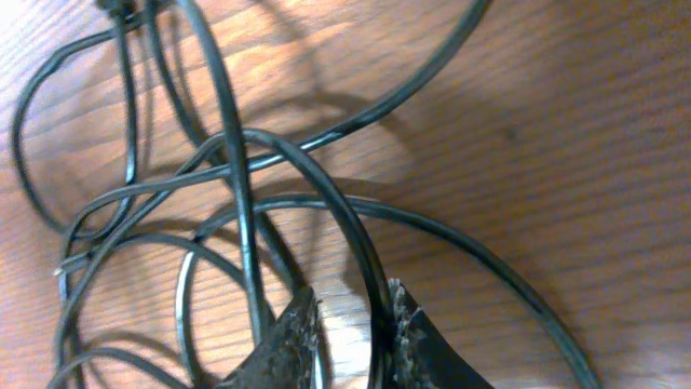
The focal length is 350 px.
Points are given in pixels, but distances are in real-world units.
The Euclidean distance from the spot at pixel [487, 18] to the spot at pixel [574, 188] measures 0.051 m.
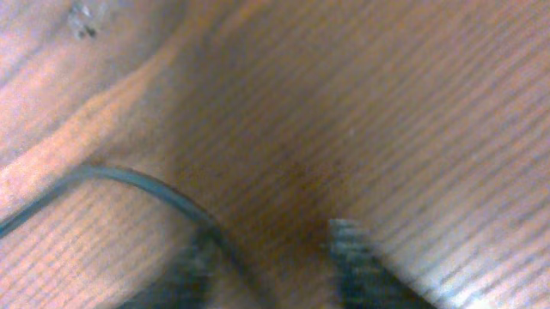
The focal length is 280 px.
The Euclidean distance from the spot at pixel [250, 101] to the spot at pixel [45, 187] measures 0.091 m.
